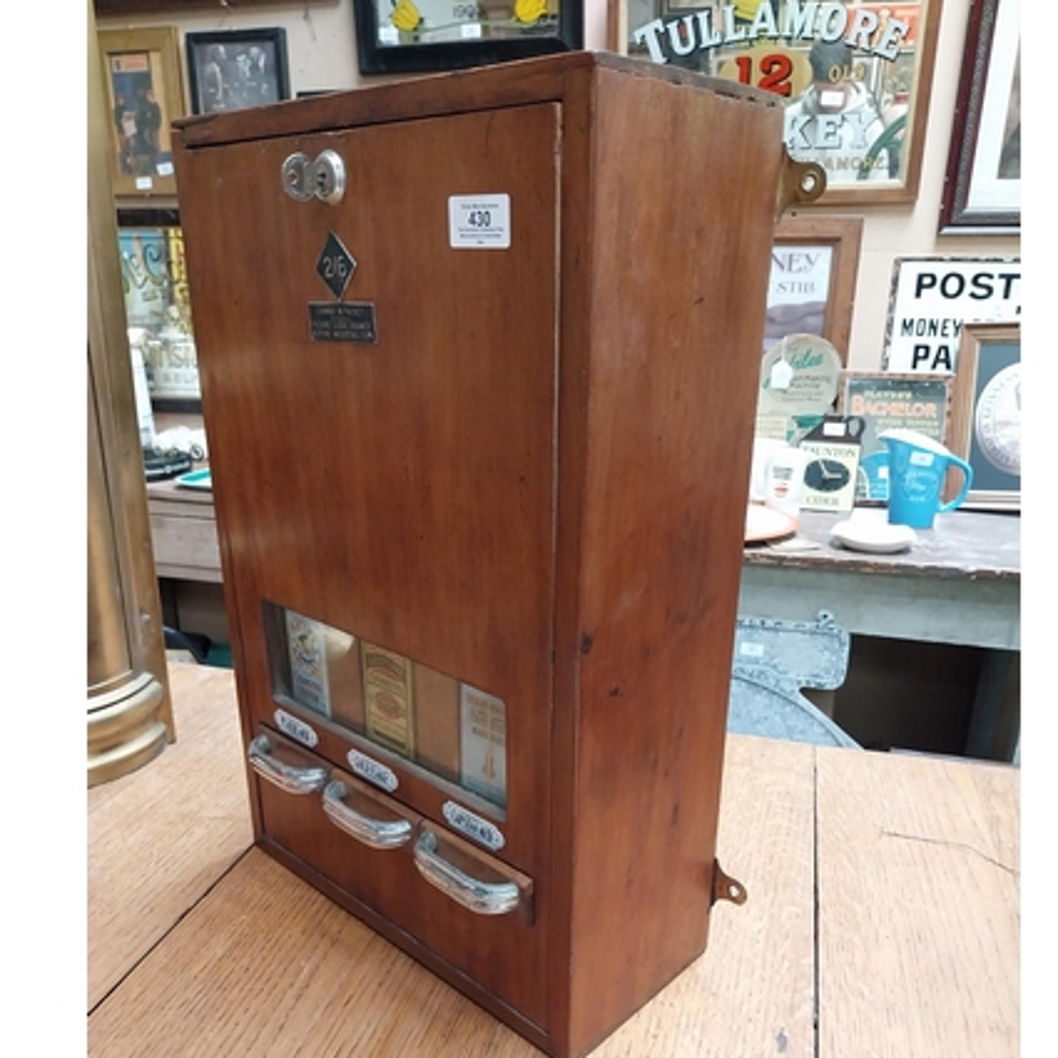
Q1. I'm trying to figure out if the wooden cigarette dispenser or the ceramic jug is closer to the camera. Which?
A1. the wooden cigarette dispenser

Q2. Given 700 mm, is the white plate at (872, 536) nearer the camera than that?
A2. nope

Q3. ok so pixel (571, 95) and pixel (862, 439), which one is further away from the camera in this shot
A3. pixel (862, 439)

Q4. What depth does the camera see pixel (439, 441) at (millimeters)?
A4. 866 mm

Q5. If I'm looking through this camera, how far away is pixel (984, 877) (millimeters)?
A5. 1083 mm

